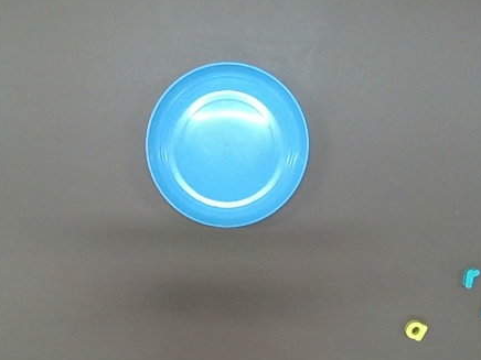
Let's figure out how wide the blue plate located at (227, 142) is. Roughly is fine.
~8 in

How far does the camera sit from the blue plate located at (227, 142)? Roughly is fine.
~21 in

